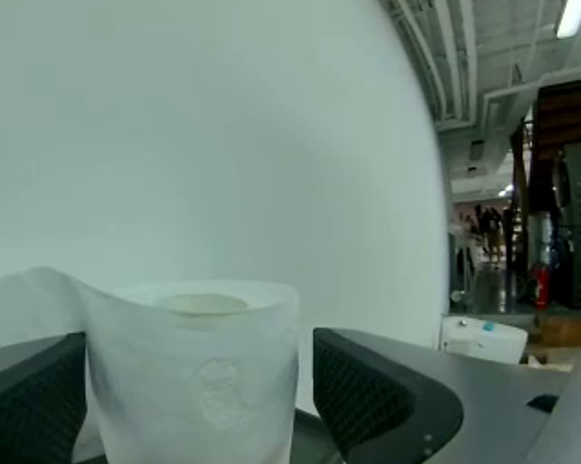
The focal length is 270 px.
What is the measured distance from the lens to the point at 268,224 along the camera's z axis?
0.810ft

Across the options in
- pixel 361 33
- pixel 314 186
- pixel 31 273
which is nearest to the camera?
pixel 31 273

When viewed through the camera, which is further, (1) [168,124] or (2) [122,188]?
(1) [168,124]

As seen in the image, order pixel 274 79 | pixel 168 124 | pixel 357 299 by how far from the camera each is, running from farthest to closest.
pixel 357 299
pixel 274 79
pixel 168 124

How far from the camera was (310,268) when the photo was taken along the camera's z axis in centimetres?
31.0

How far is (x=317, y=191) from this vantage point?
332 mm

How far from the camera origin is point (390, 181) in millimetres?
682

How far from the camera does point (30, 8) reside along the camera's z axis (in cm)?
7.5

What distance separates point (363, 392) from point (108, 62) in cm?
19.3

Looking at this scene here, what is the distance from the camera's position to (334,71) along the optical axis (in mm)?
431

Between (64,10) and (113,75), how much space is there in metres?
0.052

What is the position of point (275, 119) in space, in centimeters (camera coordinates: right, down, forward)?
(-1.1, -11.3, 26.7)

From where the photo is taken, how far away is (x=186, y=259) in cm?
16.8

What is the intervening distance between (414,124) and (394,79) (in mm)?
351

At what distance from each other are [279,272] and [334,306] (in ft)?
0.450

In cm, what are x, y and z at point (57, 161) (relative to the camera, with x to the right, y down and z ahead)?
(-11.2, -3.5, 9.9)

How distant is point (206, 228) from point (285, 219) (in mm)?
100

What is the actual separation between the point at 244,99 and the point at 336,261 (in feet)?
0.760

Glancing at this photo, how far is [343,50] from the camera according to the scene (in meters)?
0.502

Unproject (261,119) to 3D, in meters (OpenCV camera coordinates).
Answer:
(-0.024, -0.105, 0.245)

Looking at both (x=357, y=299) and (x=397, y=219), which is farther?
(x=397, y=219)

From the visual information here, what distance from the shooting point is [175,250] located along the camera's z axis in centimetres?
16.1

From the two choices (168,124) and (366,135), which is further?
(366,135)
